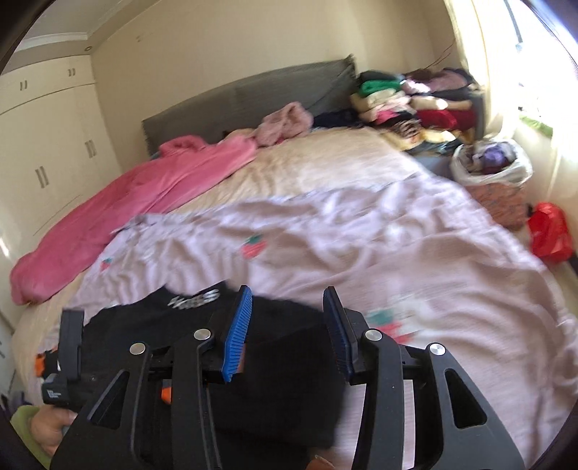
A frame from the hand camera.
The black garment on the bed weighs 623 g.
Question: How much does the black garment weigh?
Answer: 623 g

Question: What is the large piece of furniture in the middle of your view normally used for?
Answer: Sleeping and resting

Question: how far apart the bedspread at <361, 246> and the grey headboard at <253, 98>
Answer in a sentence.
Answer: The real-world distance between the bedspread at <361, 246> and the grey headboard at <253, 98> is approximately 1838 mm.

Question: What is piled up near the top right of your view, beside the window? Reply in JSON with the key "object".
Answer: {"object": "pile of clothes"}

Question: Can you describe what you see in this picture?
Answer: Two dark gripper fingers are over a bed with a floral cover and a black garment on it, in a bedroom with a heap of clothes by the window.

